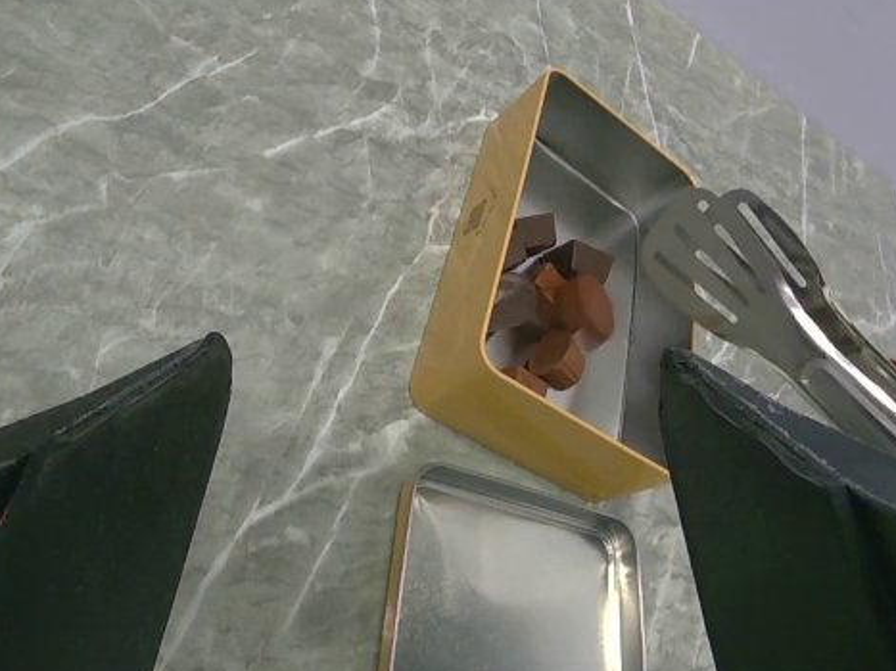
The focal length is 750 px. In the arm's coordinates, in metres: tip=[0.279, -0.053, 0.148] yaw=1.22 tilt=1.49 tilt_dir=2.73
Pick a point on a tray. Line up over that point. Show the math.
Tray: pixel (515, 629)
Where the gripper would land: (201, 514)
Gap right in the image ≈ 0.129 m
Gap up in the image ≈ -0.022 m
Image right, in the arm's axes = (cos(yaw), sin(yaw)) = (cos(1.22), sin(1.22)) = (0.344, 0.939)
Image up, in the arm's axes = (-sin(yaw), cos(yaw)) = (-0.939, 0.344)
Move = gap right × image right + gap up × image up = 0.129 × (0.344, 0.939) + (-0.022) × (-0.939, 0.344) = (0.065, 0.114) m
Goal = tip + move = (0.279, -0.053) + (0.065, 0.114) = (0.344, 0.061) m
Length of the move = √(0.065² + 0.114²) = 0.131 m
Already lined up (within 0.02 m)? 0.131 ≥ 0.02, so no
